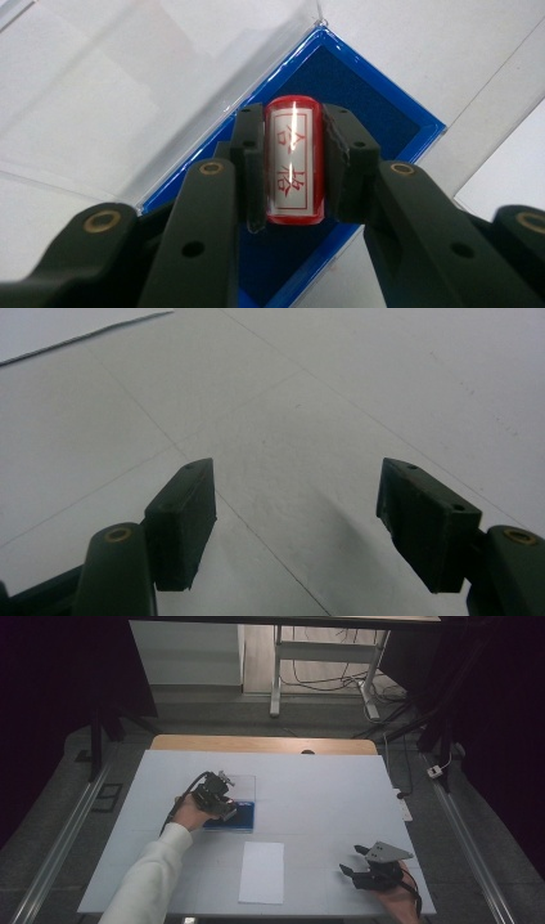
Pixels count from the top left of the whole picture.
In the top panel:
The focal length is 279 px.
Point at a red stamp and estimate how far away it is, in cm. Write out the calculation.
Position in the image: (293, 168)
Endpoints: (293, 95), (295, 223)
Span in the image = √((295 - 293)² + (223 - 95)²) = 128 px
Actual span ≈ 4.8 cm
Distance from the camera = focal length · actual span / span in the image = 279 · 4.8 / 128 = 10.5 cm
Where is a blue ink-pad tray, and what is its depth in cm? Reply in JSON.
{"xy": [379, 102], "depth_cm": 14.0}
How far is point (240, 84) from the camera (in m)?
0.157
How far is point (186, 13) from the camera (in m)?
0.165
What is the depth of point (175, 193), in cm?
13.4
